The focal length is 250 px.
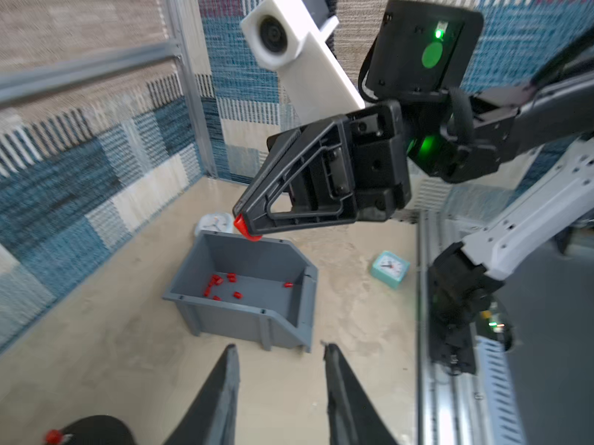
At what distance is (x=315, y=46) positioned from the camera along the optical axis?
0.14 m

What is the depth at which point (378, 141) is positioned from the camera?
0.15 metres

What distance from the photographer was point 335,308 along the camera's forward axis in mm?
509

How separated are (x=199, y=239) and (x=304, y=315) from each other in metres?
0.24

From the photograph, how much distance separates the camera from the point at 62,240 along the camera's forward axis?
1.736ft

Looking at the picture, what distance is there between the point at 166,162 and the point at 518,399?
3.021ft

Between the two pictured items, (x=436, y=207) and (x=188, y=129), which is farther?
(x=188, y=129)

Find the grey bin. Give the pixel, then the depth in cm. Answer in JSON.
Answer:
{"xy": [248, 314], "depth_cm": 38.3}

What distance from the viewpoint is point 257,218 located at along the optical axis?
0.13 m

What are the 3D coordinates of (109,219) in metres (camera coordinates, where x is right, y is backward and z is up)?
(-0.484, -0.619, 0.008)

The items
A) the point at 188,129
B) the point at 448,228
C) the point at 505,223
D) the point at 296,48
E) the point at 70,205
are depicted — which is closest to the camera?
the point at 296,48

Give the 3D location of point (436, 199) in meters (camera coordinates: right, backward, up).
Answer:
(0.380, -0.705, 0.061)

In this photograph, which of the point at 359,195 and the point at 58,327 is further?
the point at 58,327

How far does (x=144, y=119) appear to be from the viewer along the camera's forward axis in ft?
2.13

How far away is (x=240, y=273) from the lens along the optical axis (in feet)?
1.85

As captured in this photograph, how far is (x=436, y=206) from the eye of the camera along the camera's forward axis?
2.350 feet

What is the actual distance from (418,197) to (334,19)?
2.149ft

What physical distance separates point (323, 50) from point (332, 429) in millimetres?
169
